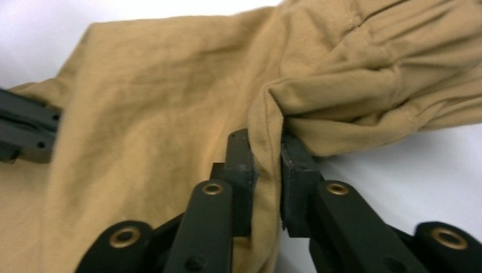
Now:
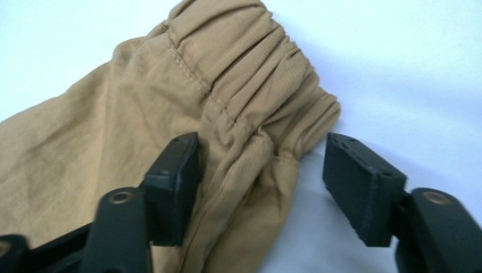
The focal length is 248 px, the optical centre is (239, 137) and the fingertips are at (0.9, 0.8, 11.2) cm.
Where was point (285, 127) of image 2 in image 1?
[427, 85]
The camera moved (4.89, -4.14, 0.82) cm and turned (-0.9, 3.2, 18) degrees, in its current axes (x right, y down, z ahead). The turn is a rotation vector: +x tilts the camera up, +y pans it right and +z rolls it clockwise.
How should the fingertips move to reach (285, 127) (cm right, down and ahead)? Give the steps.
Same point in image 1: (427, 85)
Lens distortion: small
Without the rotation = (427, 85) rotated by (0.9, -3.2, -18) degrees = (383, 31)
Disparity in x = 383 - 285 = 98 px
Pixels from centre = 383 - 239 = 144 px
Depth = (focal length × move right - pixels from centre × move ahead) / disparity = (248 × 4.89 - 144 × 0.82) / 98 = (1212.72 - 118.08) / 98 = 1094.64 / 98 = 11.2 cm
Right of the camera = (x - centre x) × depth / focal length = (285 - 239) × 11.2 / 248 = 2.1 cm
Down from the camera = (y - centre y) × depth / focal length = (127 - 137) × 11.2 / 248 = -0.5 cm
From the fingertips = (right, down, depth) - fingertips = (2.1, -0.5, 11.2) - (0.9, 0.8, 11.2) = (1.2, -1.3, 0.0) cm
If I closed now, would that point be between the fingertips? maybe
